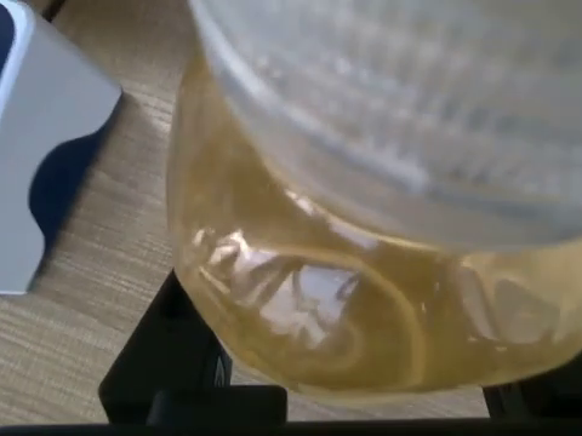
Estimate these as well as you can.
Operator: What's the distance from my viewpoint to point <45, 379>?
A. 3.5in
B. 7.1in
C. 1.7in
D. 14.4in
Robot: B.
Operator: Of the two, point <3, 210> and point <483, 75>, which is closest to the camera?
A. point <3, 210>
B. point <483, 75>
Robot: A.
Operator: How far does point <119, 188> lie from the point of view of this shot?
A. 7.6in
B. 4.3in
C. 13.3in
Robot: A.
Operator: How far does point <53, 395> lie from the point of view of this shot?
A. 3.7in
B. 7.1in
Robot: B.
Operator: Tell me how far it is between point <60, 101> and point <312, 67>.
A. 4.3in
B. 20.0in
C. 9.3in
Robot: A.
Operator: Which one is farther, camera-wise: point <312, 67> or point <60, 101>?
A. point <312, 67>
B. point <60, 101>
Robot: A.
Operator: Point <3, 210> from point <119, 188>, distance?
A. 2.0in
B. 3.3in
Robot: A.
